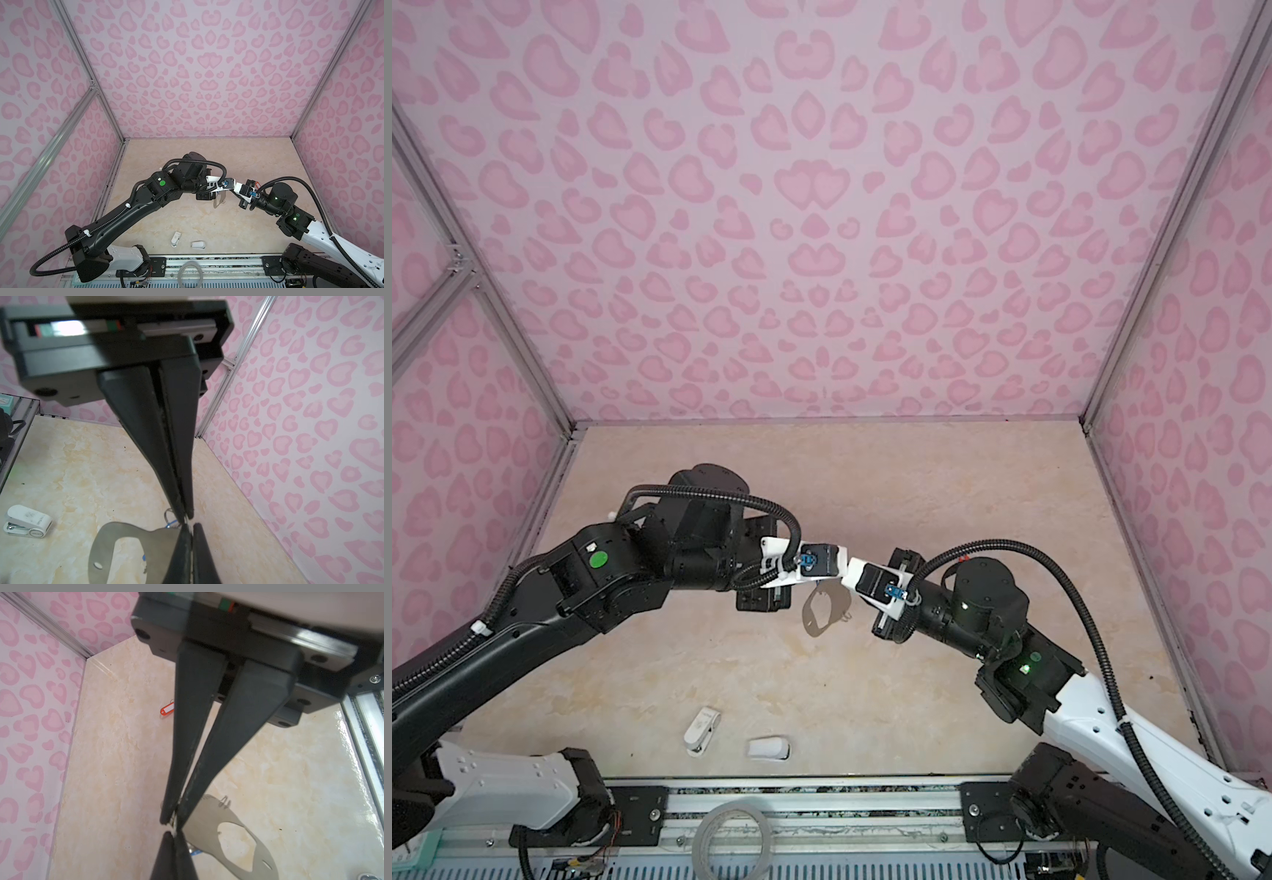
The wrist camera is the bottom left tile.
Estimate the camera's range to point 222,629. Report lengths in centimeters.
8.0 cm.
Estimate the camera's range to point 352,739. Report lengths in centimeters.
34.1 cm.
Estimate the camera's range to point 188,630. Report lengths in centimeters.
8.0 cm.
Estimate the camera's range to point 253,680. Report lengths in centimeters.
7.9 cm.
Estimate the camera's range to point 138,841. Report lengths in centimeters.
42.8 cm.
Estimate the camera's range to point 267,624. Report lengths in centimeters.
7.9 cm.
